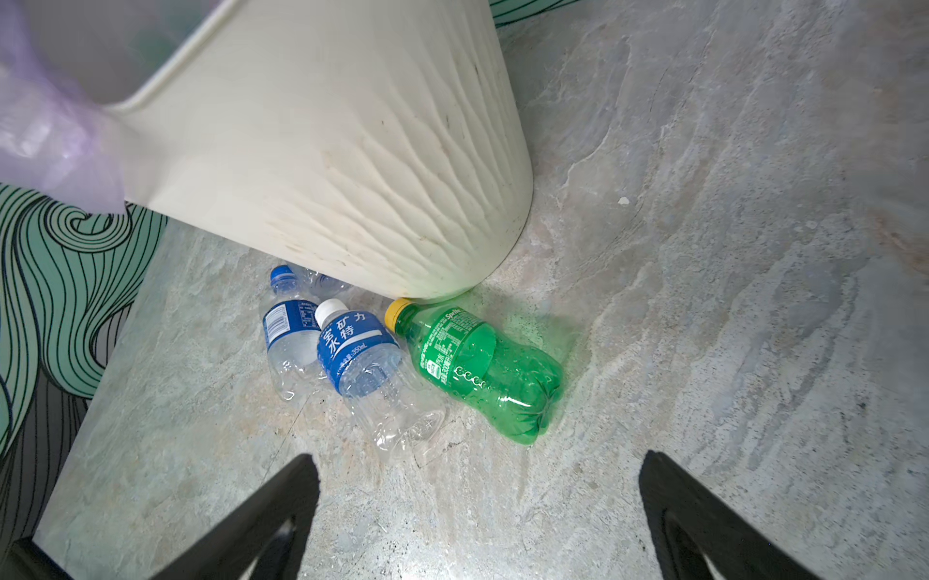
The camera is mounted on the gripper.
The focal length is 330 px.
Question: Slicing the image top to bottom at a point between the white cap at 334,305 and the green bottle at 501,375, would the green bottle at 501,375 be in the left or right half?
A. left
B. right
Answer: B. right

Question: If two balls were rolled at equal speed straight from the camera, one to the green bottle at 501,375 and one to the white cap at 334,305, which object would be hit first, the green bottle at 501,375 or the white cap at 334,305?
A. the green bottle
B. the white cap
Answer: A. the green bottle

Question: After a 180-degree roll of the camera about its lens axis, is the white cap at 334,305 pictured to the left or right of the green bottle at 501,375?
A. left
B. right
Answer: B. right

Question: Gripper shoves the yellow cap at 401,303 sideways, camera view: which way does it go, right or left?
A. right
B. left
Answer: B. left

Question: Would a small leftward shift of the gripper, as seen by the wrist camera, take it toward or away from the yellow cap at 401,303?
A. toward
B. away from
Answer: A. toward

Question: If the green bottle at 501,375 were put where the white cap at 334,305 is and the white cap at 334,305 where the green bottle at 501,375 is, would the white cap at 334,305 be moving toward the camera?
A. no
B. yes
Answer: B. yes

